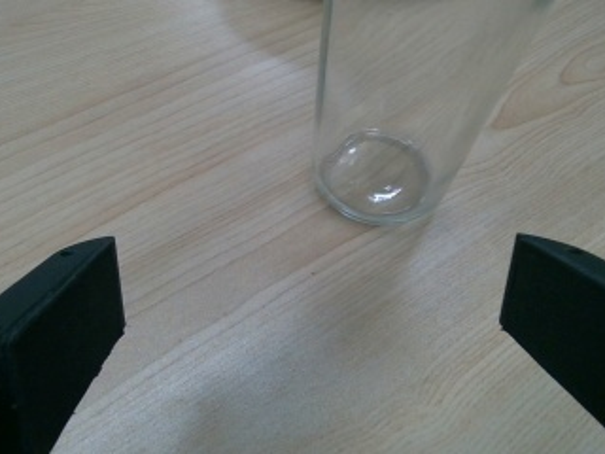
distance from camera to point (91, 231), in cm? 17.0 cm
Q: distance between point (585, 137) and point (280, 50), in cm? 16.6 cm
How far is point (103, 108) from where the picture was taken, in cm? 21.0 cm
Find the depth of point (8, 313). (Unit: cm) 5.9 cm
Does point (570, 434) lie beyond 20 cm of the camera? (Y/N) N
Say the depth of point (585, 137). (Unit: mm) 214 mm
